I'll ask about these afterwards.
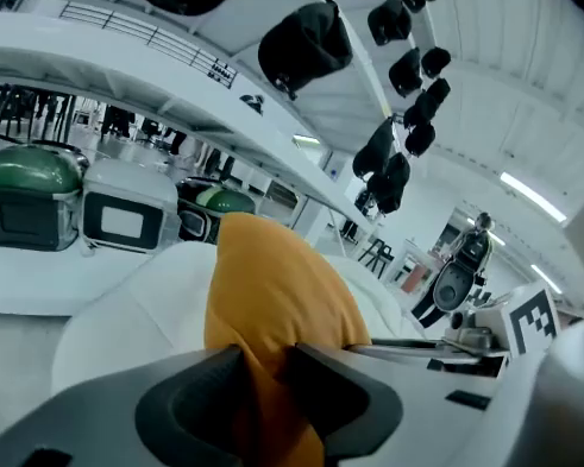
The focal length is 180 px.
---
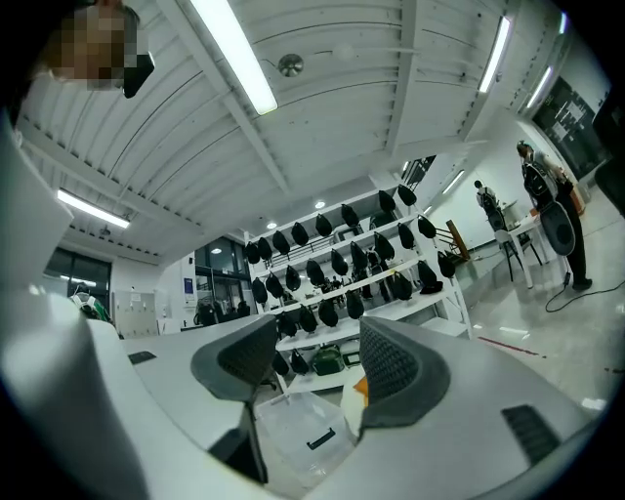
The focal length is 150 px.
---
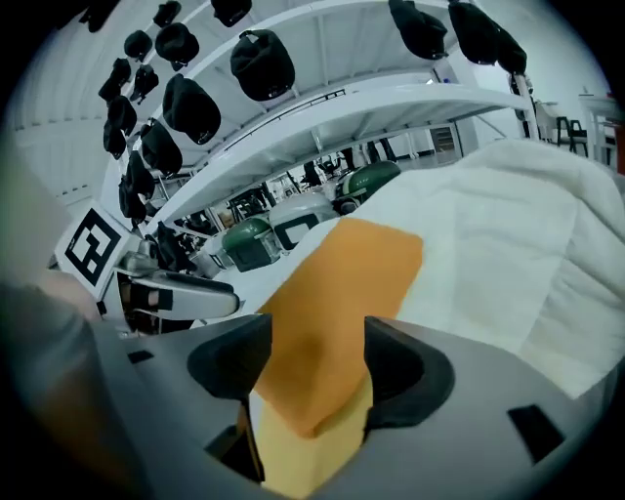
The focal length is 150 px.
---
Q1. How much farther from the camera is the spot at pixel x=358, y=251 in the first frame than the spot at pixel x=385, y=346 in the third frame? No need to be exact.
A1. 1115 millimeters

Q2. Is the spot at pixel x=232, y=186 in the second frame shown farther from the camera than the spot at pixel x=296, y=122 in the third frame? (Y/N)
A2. Y

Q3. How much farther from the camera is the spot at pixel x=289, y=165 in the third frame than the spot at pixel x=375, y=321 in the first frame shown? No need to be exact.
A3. 357 millimeters

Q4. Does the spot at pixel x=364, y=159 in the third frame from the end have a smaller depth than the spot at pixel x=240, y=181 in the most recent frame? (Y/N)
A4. Y

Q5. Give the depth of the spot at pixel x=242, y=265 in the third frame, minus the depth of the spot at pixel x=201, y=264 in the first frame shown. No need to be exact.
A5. 410 millimeters

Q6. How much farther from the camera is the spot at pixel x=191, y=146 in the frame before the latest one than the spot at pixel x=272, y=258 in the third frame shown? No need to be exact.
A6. 516 millimeters

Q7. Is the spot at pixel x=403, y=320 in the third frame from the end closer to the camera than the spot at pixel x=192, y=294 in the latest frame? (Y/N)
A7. N

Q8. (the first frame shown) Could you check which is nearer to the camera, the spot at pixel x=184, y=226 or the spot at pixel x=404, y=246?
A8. the spot at pixel x=184, y=226

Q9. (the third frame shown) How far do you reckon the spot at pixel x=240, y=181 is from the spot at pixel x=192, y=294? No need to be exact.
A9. 826 millimeters

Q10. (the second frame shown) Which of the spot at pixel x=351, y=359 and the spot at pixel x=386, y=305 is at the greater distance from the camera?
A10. the spot at pixel x=386, y=305

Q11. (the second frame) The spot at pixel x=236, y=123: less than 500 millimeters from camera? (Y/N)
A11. N

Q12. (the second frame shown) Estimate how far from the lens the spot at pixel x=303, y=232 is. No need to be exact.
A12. 1498 millimeters

